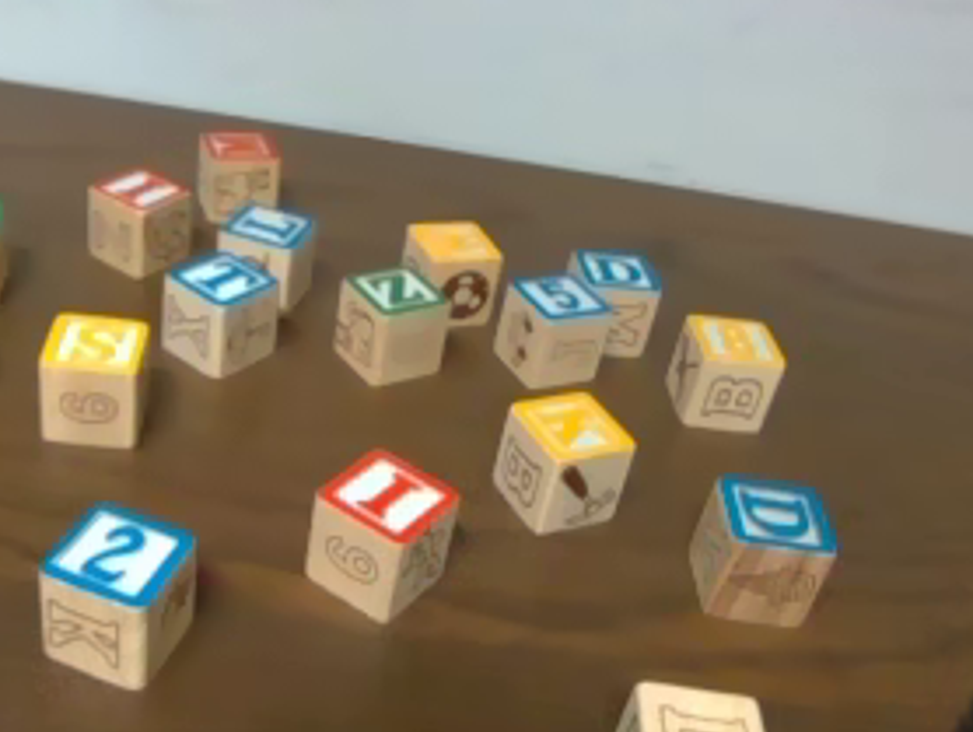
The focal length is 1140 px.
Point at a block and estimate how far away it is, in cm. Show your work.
Position in the image: (124, 565)
Opposite edges: (90, 673), (142, 516)
Size in pixels = sqrt((142 - 90)^2 + (673 - 516)^2) = 165 px
Real size: about 4.1 cm
Depth = focal length * real size / size in pixels = 1140 * 4.1 / 165 = 28.3 cm
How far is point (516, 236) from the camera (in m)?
0.525
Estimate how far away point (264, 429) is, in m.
0.383
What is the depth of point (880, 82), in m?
0.554
